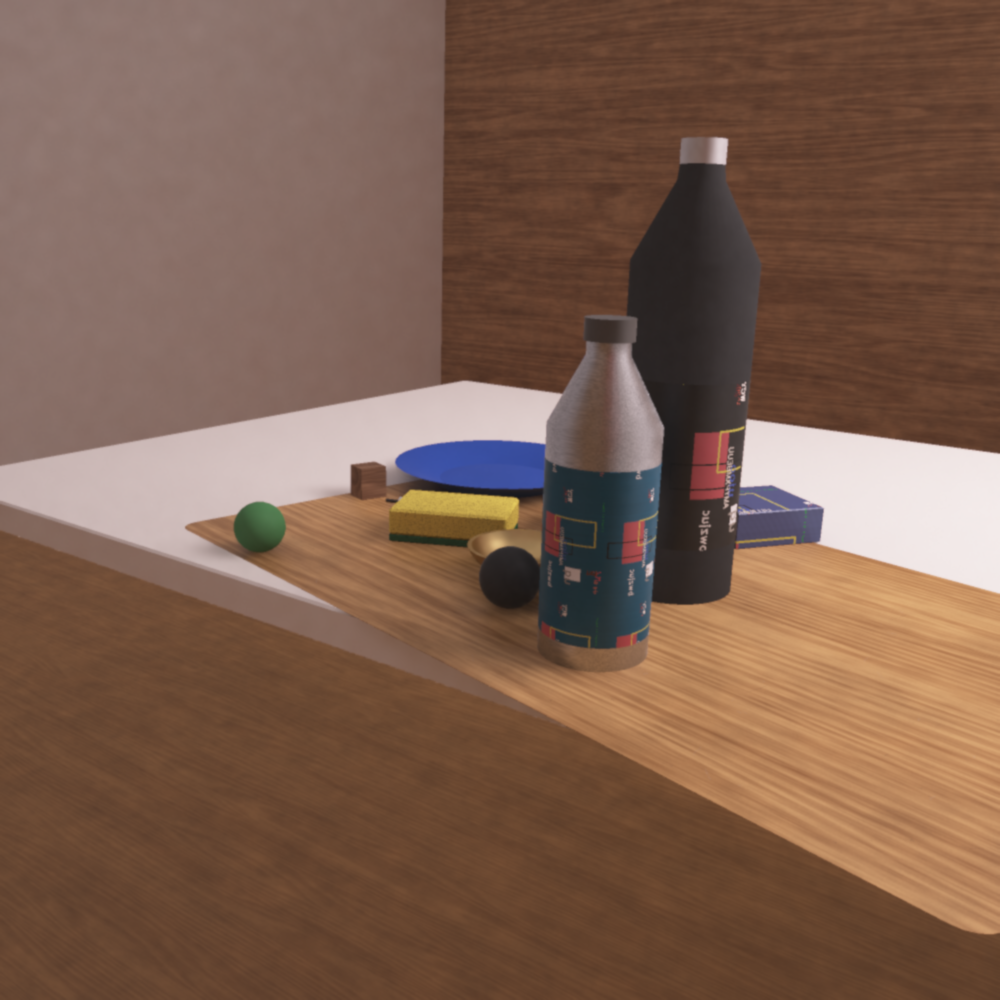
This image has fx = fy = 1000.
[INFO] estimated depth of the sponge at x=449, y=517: 80.4 cm
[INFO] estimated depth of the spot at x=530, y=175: 429.4 cm
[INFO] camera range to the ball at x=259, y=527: 76.1 cm
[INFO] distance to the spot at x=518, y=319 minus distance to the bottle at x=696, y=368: 382.4 cm
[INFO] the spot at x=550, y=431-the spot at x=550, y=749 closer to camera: The spot at x=550, y=431
